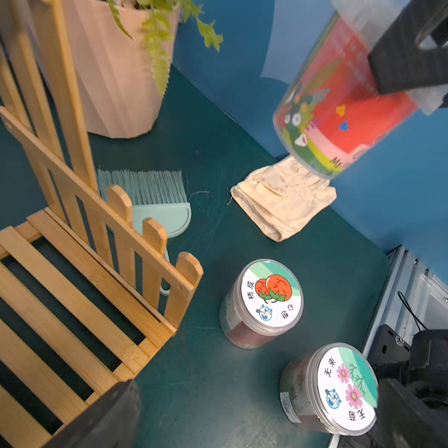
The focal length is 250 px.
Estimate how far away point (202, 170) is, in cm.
44.2
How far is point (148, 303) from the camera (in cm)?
28.9
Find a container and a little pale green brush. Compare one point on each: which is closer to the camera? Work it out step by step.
Container: pixel (263, 304), depth ~ 27.4 cm
Little pale green brush: pixel (153, 189), depth ~ 37.9 cm
Compare the depths: 27.4 < 37.9
Answer: container
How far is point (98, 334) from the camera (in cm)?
25.8
